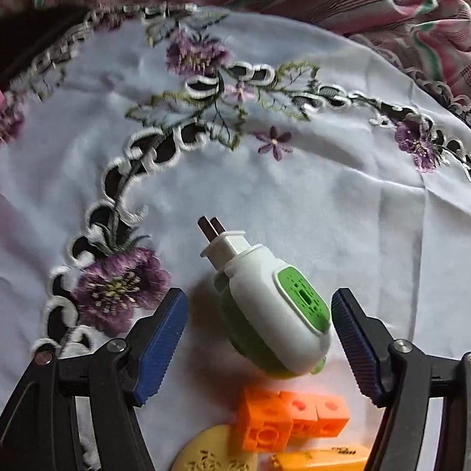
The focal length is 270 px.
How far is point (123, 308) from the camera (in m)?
0.13
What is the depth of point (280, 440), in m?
0.09
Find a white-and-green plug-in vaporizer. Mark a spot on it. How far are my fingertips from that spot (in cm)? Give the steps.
Where the fingertips would meet: at (261, 293), depth: about 12.9 cm
White-and-green plug-in vaporizer: at (279, 307), depth: about 10.4 cm
Ahead = object depth - fingertip depth = 10.4 - 12.9 = -2.5 cm
Right of the fingertips: about 0.7 cm
Down from the fingertips: about -0.1 cm
Distance = sqrt(ahead^2 + right^2 + down^2) = sqrt((-2.5)^2 + 0.7^2 + (-0.1)^2) = 2.6 cm
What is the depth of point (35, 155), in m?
0.15
